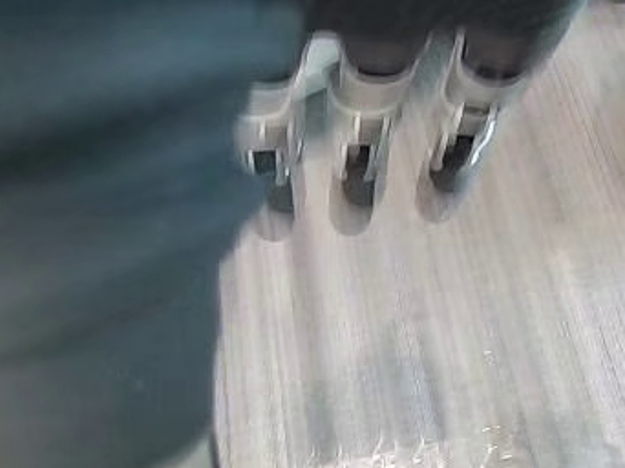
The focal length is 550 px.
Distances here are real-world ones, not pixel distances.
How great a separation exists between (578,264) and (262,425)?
15.33 inches

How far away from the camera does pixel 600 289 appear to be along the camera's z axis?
1.824 feet

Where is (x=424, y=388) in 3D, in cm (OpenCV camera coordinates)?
(11.8, 16.4, 57.4)

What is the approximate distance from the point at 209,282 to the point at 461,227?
1.923ft

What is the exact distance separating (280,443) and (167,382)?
1.929ft

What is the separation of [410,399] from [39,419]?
0.56 m

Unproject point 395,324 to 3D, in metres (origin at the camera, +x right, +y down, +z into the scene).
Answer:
(0.092, 0.102, 0.609)

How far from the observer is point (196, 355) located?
67 millimetres

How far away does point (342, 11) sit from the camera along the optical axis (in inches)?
2.57

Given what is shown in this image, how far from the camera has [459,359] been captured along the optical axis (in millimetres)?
573

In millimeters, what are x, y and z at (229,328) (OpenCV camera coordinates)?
(-105, 119, 686)

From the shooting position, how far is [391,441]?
566 mm

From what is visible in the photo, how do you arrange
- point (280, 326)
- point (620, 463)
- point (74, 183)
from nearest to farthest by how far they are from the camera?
1. point (74, 183)
2. point (620, 463)
3. point (280, 326)

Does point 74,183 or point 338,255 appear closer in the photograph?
point 74,183

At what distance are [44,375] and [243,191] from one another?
29 millimetres

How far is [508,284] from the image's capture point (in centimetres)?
58.5

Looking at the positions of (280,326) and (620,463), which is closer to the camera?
(620,463)

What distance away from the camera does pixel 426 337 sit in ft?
1.94

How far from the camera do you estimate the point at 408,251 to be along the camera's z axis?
2.082 feet

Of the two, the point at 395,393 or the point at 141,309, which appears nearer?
the point at 141,309

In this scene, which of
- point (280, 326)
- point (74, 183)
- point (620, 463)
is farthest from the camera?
point (280, 326)

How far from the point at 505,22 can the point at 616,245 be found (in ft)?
1.90

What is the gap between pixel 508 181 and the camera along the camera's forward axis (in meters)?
0.63
